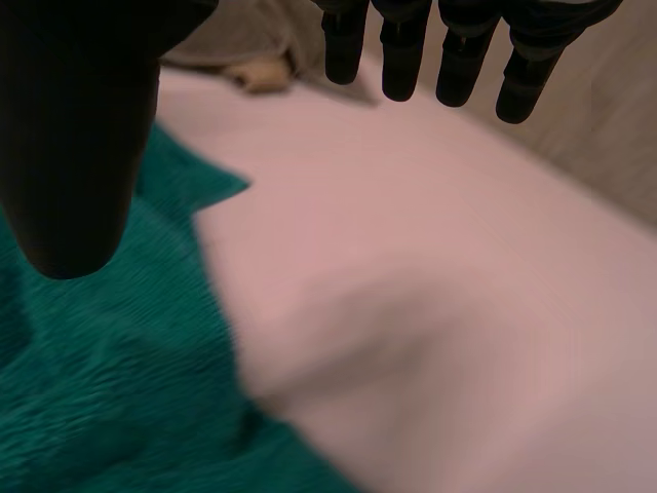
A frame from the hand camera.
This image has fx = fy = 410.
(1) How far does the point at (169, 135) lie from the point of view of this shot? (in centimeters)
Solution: 38.1 cm
